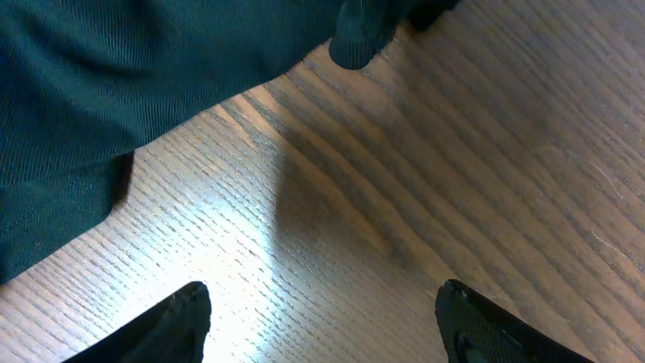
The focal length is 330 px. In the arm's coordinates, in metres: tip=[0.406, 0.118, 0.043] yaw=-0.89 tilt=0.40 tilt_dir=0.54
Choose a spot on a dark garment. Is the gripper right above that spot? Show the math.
Dark garment: at (117, 66)
Going straight down, the gripper lands at: (316, 250)
Error right in the picture ≈ -0.073 m
Error up in the picture ≈ 0.075 m
Picture right, in the arm's axes = (cos(yaw), sin(yaw)) = (cos(-0.89), sin(-0.89)) = (0.629, -0.777)
Picture up, in the arm's axes = (-sin(yaw), cos(yaw)) = (0.777, 0.629)
Move = error right · picture right + error up · picture up = -0.073 · (0.629, -0.777) + 0.075 · (0.777, 0.629) = (0.012, 0.104) m
Goal = tip + move = (0.406, 0.118) + (0.012, 0.104) = (0.418, 0.222) m
Distance to move = √(0.012² + 0.104²) = 0.105 m
Lined up (within 0.02 m)? 0.105 ≥ 0.02, so no
